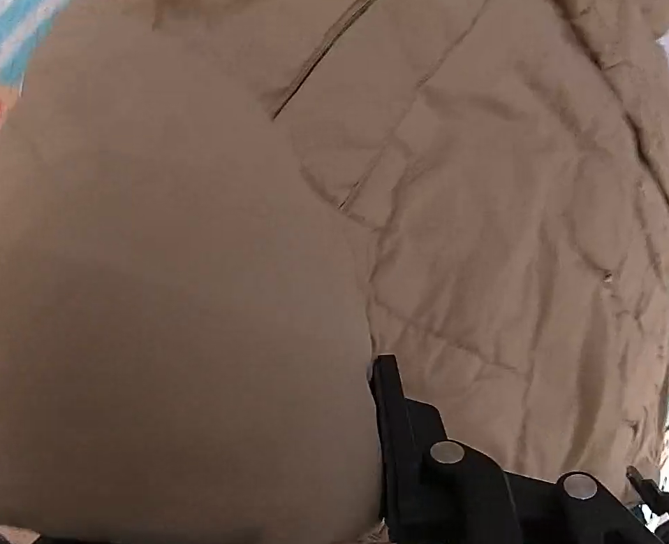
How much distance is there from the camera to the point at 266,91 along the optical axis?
0.370 feet

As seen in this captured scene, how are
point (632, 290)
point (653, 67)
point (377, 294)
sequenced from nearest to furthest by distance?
point (377, 294)
point (632, 290)
point (653, 67)

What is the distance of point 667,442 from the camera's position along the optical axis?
45.6 cm

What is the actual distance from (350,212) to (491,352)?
7.9cm

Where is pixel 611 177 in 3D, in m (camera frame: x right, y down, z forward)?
(0.181, -0.061, 0.235)

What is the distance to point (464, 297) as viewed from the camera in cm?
14.7

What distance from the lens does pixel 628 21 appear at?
0.26m

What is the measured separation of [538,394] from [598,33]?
26.3 centimetres

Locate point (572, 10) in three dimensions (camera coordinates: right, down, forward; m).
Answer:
(0.164, -0.180, 0.225)

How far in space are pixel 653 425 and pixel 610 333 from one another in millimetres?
246

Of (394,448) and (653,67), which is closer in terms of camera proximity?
(394,448)

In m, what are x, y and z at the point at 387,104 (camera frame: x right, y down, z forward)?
(0.017, -0.054, 0.132)

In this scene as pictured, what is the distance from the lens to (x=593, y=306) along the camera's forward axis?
0.20 m

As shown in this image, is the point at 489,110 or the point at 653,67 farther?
the point at 653,67

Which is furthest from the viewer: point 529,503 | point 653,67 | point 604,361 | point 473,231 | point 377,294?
point 653,67

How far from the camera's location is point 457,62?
0.496 feet

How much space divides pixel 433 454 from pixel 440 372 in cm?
6.8

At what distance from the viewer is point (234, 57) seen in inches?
4.31

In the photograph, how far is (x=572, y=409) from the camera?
0.19 meters

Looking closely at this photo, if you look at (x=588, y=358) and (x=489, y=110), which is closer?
(x=489, y=110)

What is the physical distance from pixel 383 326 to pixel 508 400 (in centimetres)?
7.3

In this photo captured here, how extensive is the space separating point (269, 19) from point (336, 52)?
0.02 m

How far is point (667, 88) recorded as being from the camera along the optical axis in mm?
318
